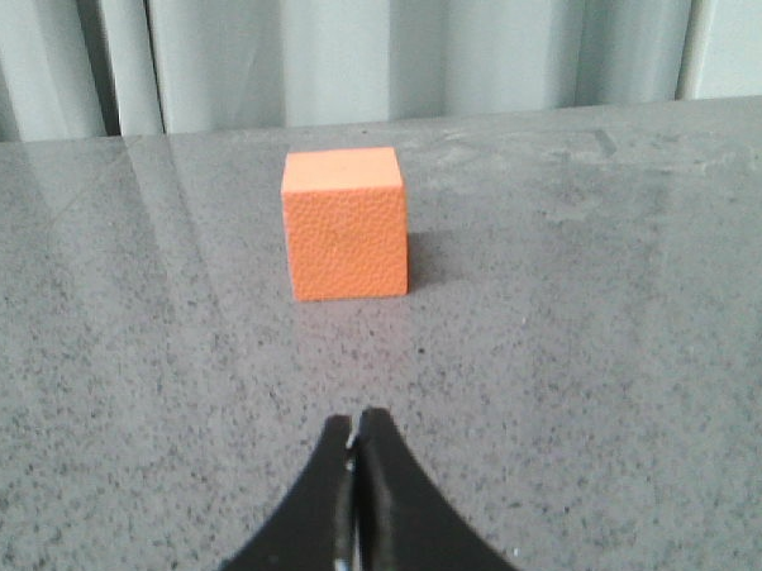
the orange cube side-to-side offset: left 1.0 cm
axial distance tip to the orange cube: 19.3 cm
